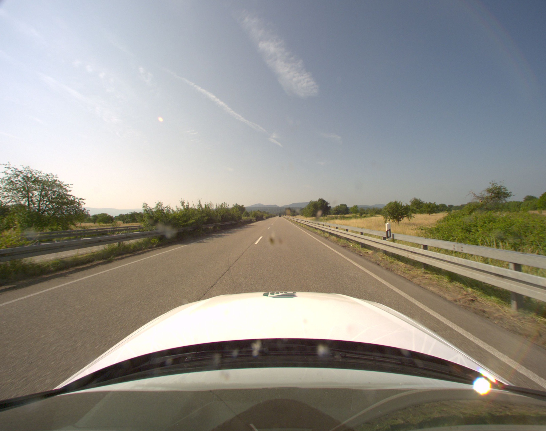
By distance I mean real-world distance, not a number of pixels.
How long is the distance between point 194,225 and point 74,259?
8.54 meters

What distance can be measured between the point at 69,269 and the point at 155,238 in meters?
5.55

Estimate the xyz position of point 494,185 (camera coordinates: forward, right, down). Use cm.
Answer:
(2666, 2834, -376)

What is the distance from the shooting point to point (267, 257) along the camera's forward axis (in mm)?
7404

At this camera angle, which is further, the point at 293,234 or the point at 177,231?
the point at 293,234

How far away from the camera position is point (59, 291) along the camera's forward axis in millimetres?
4239

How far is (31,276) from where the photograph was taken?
5.48m

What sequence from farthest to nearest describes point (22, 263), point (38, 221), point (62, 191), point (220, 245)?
1. point (62, 191)
2. point (38, 221)
3. point (220, 245)
4. point (22, 263)

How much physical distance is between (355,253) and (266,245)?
4227 mm

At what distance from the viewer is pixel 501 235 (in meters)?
10.6

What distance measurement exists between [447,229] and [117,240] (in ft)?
65.7

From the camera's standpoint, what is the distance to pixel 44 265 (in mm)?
5931

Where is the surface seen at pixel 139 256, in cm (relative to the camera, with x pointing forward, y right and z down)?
(784, -526, 161)

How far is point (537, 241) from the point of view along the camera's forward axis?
9.09m

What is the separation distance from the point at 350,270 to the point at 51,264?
872 centimetres

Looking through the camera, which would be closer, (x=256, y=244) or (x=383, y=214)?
(x=256, y=244)

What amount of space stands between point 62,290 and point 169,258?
3.19 metres

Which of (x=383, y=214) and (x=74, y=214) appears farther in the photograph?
(x=74, y=214)

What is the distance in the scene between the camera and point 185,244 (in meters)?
11.1

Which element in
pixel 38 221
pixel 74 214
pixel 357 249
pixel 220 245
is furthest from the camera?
pixel 74 214

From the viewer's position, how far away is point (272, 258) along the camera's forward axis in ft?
23.5

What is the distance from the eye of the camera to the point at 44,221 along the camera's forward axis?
102ft

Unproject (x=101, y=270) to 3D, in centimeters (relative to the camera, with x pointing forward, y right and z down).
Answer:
(583, -500, 158)
